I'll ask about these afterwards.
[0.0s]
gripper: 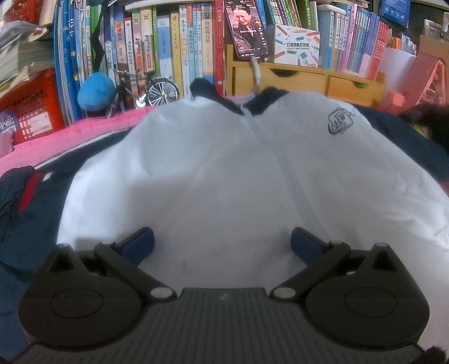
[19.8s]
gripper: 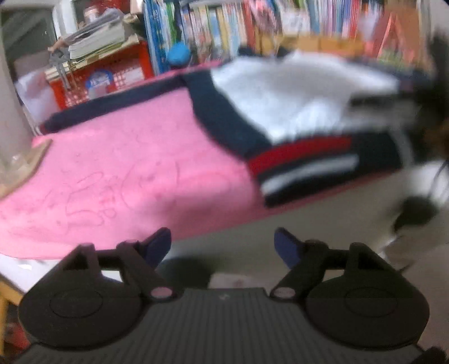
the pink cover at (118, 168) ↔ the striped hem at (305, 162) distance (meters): 0.189
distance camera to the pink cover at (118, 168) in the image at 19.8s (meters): 0.208
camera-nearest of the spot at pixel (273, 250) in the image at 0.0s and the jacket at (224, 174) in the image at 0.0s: spot at pixel (273, 250) in the image at 0.0s
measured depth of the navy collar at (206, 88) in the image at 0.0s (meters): 0.319
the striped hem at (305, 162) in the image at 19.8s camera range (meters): 0.161
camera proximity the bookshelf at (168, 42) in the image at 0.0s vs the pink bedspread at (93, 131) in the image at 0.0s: pink bedspread
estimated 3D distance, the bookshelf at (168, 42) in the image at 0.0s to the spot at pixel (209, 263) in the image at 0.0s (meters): 0.420
